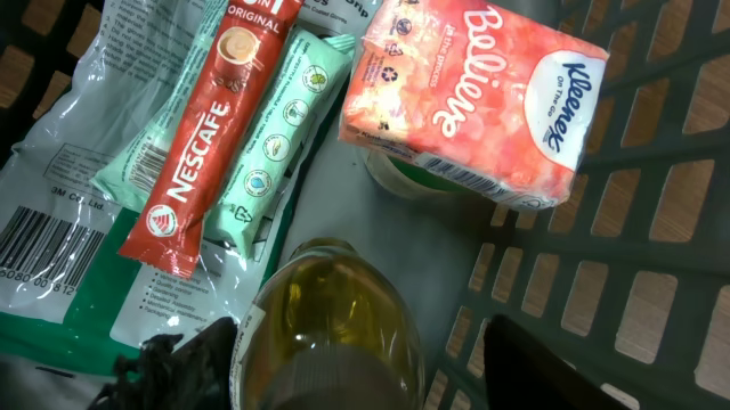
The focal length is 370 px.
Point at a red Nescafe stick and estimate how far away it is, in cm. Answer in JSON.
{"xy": [211, 126], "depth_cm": 15.9}
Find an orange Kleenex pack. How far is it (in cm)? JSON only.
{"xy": [473, 96], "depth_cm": 10.7}
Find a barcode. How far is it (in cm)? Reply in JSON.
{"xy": [46, 251], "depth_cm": 16.9}
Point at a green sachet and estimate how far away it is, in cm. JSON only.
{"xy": [275, 137], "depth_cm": 17.2}
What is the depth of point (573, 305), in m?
0.13
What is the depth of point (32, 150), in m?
0.16
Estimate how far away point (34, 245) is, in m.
0.17
